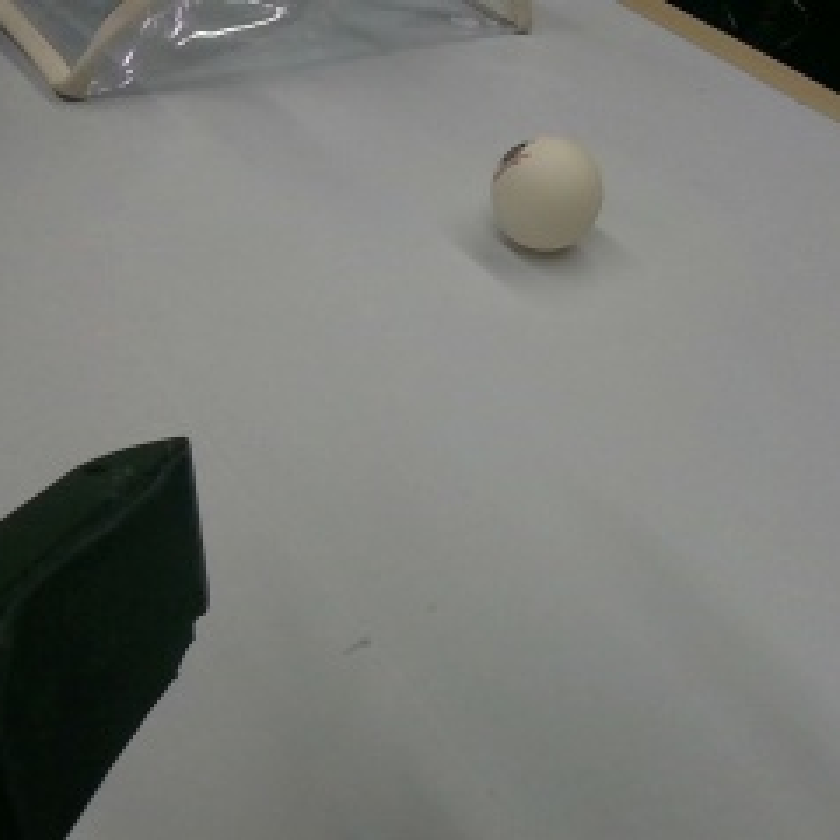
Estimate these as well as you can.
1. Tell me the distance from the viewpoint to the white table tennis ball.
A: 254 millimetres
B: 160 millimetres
A
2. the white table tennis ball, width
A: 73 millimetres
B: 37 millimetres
B
